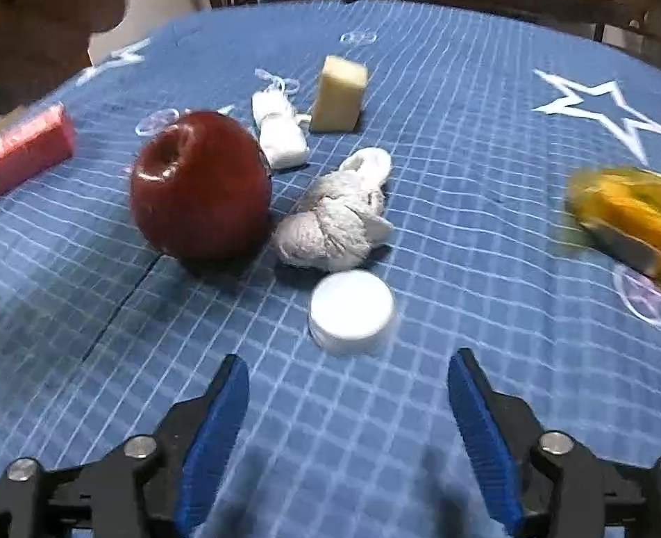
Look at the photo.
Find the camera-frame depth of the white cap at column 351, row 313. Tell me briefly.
6.7 inches or so.

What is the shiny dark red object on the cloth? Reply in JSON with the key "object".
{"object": "apple"}

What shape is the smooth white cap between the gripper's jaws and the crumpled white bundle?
It is round, like a short, flat cylinder.

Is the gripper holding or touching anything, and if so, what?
The gripper isn't holding anything; its jaws are open and empty.

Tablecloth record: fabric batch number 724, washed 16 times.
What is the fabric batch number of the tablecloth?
Batch number 724

